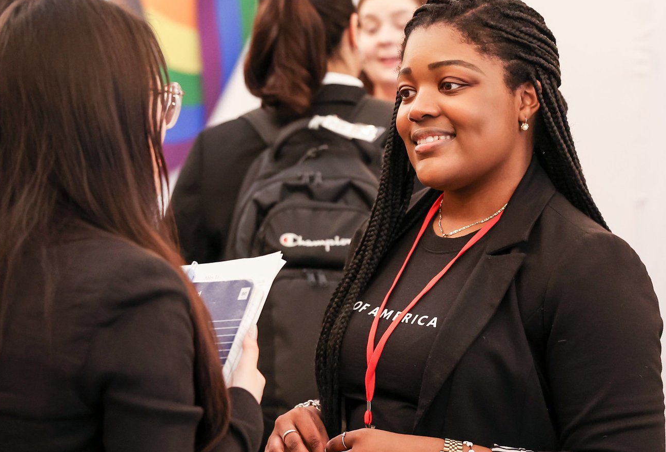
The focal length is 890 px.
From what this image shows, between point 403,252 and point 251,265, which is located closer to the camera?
point 251,265

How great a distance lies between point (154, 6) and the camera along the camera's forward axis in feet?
13.2

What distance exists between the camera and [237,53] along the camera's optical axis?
3.81 metres

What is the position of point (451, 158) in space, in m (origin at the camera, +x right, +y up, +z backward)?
(0.21, 0.12, -1.58)

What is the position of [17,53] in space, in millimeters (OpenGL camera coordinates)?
(-427, 234, -1187)

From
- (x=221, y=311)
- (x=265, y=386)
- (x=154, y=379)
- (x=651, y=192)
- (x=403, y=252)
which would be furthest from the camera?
(x=651, y=192)

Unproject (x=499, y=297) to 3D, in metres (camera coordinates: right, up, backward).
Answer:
(0.26, -0.11, -1.45)

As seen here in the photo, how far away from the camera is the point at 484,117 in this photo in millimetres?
1545

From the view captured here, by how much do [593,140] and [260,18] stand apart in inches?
43.1

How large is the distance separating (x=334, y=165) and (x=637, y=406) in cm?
106

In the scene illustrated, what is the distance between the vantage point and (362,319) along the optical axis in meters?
1.65

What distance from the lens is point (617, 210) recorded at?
275cm

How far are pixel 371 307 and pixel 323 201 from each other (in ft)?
1.82

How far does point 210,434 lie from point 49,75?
1.78 ft

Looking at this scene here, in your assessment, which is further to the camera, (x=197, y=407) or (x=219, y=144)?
(x=219, y=144)

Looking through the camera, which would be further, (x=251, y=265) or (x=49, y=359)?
(x=251, y=265)

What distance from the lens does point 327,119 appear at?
2.29 metres

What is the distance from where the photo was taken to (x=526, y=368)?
143 centimetres

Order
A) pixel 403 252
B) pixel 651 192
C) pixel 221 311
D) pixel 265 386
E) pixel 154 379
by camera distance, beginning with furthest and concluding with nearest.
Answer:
pixel 651 192 > pixel 265 386 > pixel 403 252 > pixel 221 311 > pixel 154 379

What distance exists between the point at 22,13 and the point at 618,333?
982mm

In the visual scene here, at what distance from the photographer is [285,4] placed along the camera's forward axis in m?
2.35

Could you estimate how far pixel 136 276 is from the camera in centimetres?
110

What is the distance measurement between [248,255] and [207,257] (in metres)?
0.30
